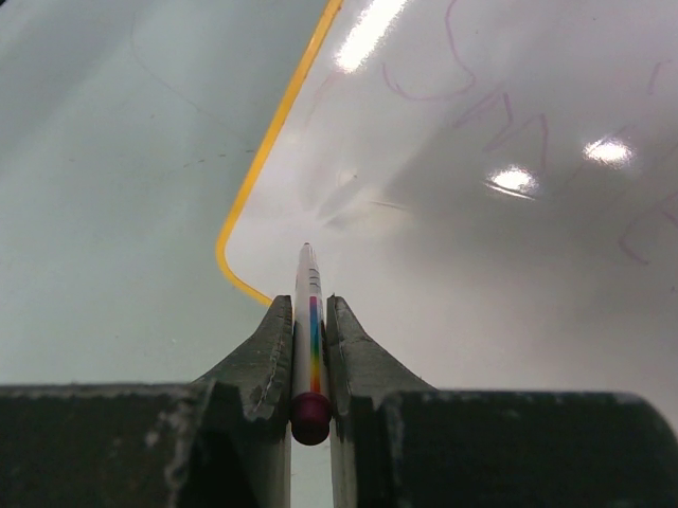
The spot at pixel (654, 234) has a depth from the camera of 21.2 centimeters.
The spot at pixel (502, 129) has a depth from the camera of 20.5 centimeters.
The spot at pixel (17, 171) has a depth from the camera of 29.8 centimeters.
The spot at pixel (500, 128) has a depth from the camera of 20.6 centimeters.
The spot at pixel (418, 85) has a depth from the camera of 20.4 centimeters.
